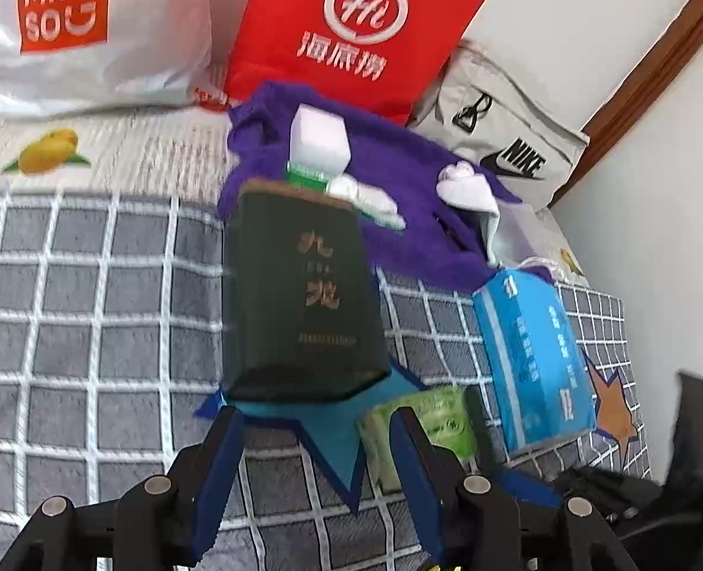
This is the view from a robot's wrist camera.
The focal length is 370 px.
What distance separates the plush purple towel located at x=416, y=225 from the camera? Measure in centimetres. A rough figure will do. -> About 36 centimetres
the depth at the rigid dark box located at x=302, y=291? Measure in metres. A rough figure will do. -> About 0.18 metres
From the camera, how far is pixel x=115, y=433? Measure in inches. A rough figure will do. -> About 6 inches
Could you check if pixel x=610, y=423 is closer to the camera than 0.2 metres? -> No
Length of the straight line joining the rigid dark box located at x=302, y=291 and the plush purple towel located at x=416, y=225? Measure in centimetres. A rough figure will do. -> About 21 centimetres
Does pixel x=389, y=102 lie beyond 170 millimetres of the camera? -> Yes
